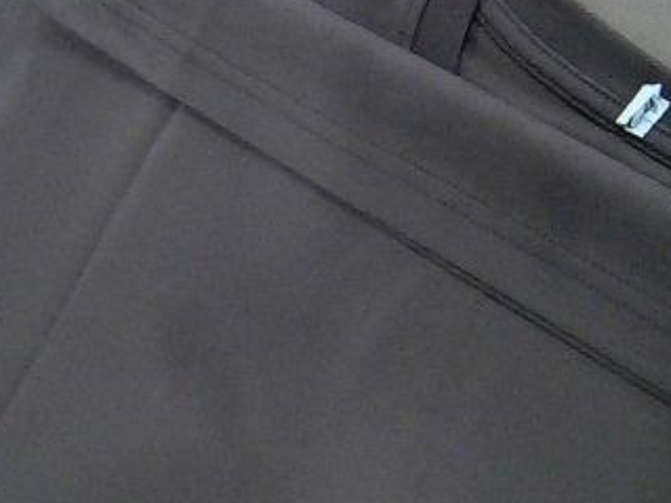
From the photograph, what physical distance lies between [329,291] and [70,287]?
100 millimetres

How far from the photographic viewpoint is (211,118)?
333 millimetres

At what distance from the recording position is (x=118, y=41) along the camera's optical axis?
353 mm

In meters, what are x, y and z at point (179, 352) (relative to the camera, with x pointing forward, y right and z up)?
(0.328, -0.053, -0.034)

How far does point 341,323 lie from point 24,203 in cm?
13.6

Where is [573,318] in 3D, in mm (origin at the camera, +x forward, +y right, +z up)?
(289, 68, -20)

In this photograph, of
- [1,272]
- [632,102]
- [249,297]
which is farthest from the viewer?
[1,272]

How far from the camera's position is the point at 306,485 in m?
0.308

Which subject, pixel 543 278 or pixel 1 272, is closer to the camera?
pixel 543 278

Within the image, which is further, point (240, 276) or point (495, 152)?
point (240, 276)

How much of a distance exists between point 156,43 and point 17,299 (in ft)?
0.354

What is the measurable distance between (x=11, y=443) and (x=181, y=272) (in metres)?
0.093

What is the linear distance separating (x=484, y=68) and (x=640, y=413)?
0.369ft

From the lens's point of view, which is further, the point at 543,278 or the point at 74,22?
the point at 74,22

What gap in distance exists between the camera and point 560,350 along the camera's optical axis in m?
0.289

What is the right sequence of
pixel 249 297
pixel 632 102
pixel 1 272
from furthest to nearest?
pixel 1 272
pixel 249 297
pixel 632 102

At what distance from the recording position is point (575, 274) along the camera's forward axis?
0.290 meters

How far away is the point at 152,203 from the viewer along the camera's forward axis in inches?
13.36

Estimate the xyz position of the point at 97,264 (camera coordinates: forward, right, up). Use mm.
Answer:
(344, -85, -4)

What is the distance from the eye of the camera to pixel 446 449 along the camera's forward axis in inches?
11.68

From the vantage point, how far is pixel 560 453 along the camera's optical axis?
0.285 metres

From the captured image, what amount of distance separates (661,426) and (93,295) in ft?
0.626

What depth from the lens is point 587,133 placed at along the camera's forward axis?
11.66 inches
